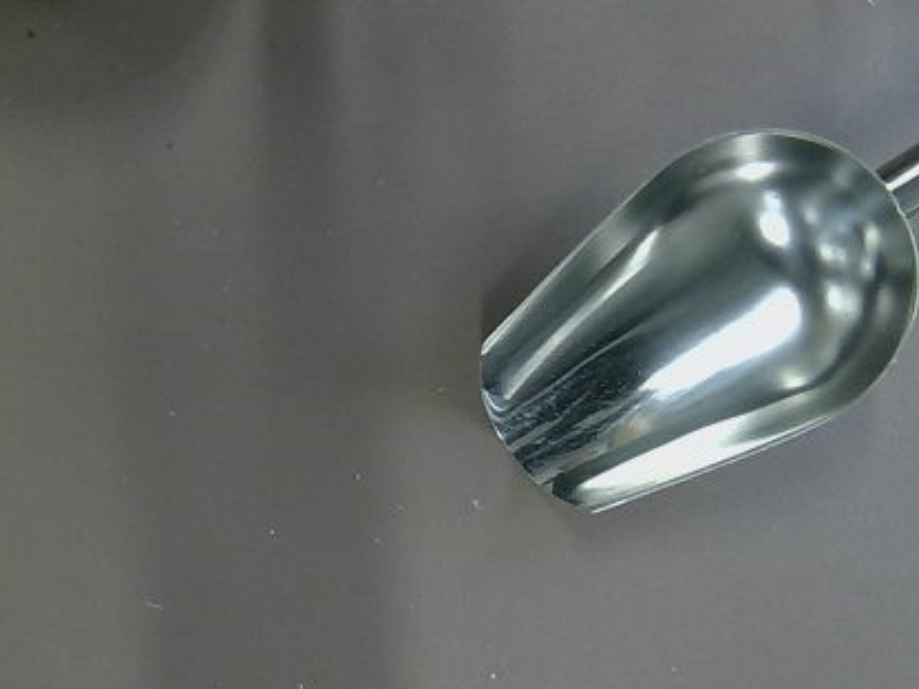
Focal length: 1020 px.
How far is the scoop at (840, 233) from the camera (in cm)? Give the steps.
Actual size ~ 7.6 cm
Opposite edges: (758, 133), (912, 321)
Size in pixels = sqrt((912 - 758)**2 + (321 - 133)**2) = 243 px
Depth = focal length * actual size / size in pixels = 1020 * 7.6 / 243 = 31.9 cm
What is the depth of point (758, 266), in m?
0.337
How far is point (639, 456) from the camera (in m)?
0.348
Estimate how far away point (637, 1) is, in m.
0.360
